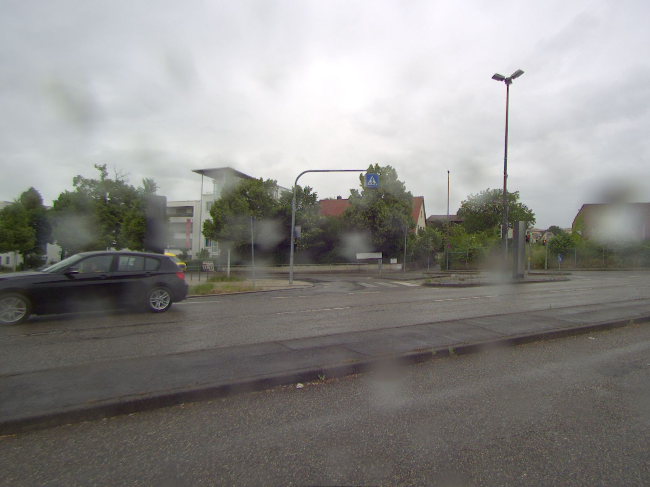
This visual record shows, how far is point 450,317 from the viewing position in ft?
24.6

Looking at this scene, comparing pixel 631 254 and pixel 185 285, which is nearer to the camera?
pixel 185 285

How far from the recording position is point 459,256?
138ft

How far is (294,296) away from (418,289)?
4721mm

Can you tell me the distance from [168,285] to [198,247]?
71591 millimetres

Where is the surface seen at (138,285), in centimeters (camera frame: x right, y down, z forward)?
(-424, 93, 931)

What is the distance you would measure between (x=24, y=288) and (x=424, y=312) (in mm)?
8205

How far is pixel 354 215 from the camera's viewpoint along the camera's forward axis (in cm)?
4222

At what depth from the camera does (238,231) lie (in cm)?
2786

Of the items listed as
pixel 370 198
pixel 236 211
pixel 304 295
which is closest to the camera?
pixel 304 295

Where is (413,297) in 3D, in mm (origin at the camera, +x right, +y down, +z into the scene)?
(2618, 1546, 11715)

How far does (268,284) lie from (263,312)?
759 centimetres

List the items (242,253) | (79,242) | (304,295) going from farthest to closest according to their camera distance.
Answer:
(242,253) > (79,242) > (304,295)

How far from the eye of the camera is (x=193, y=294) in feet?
33.5

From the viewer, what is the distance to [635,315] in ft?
26.9

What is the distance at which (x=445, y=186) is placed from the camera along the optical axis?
42.3 metres

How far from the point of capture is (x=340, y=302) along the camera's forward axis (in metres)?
10.8

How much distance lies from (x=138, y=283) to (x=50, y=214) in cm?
5667

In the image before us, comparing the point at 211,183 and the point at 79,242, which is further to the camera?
the point at 211,183

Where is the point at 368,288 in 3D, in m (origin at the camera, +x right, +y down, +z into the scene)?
(1.66, 1.65, 15.01)

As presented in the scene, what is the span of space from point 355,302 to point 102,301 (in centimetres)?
587

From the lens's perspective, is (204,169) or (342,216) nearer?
(342,216)

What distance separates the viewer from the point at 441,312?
917cm
